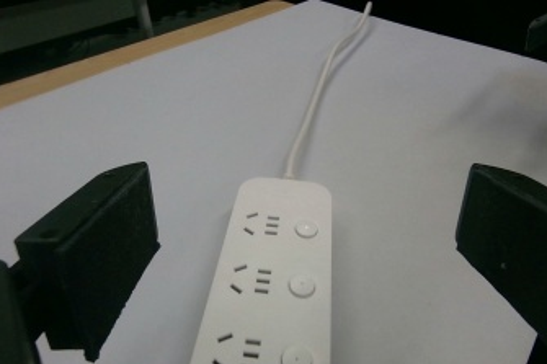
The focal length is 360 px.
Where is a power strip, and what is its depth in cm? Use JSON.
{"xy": [262, 348], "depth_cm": 17.8}
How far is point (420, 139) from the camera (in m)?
0.361
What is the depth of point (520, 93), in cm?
43.7
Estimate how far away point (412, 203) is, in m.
0.296
